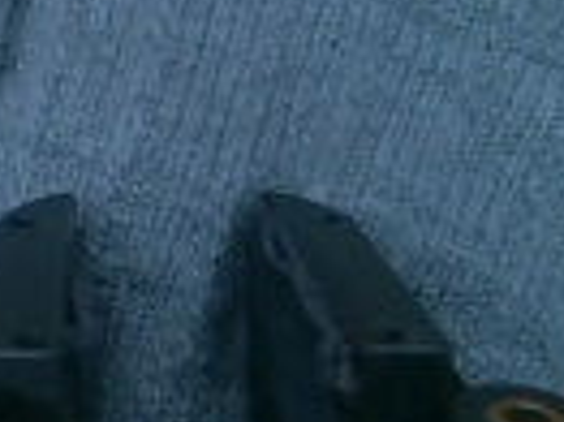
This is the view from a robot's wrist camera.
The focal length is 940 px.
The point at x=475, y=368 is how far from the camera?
4.1 inches
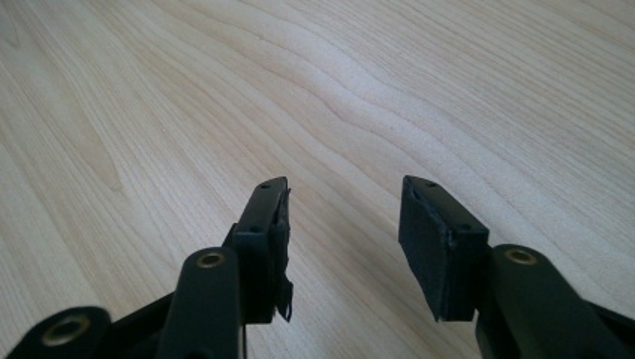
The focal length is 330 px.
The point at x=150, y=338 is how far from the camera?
2.4 inches
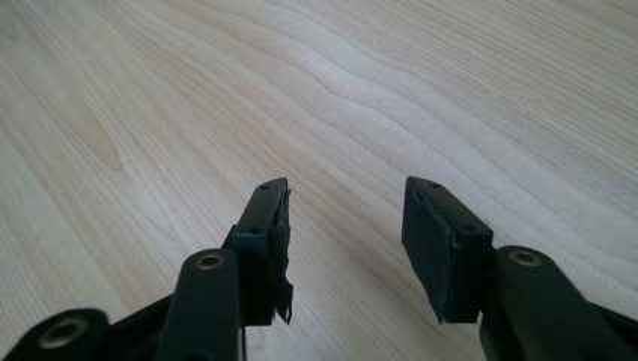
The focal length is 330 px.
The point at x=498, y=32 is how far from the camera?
6.4 inches
